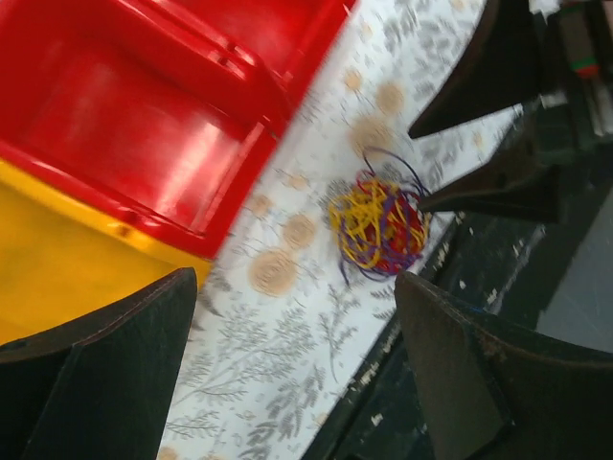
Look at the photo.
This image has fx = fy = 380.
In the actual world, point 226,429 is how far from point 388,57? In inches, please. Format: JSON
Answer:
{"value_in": 14.0}
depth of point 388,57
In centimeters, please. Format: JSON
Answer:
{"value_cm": 34.0}
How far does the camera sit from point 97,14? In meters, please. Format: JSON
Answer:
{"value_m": 0.249}
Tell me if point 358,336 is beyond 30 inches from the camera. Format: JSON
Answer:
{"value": false}
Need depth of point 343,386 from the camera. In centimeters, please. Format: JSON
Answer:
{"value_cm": 33.3}
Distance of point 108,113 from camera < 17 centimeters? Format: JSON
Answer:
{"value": false}
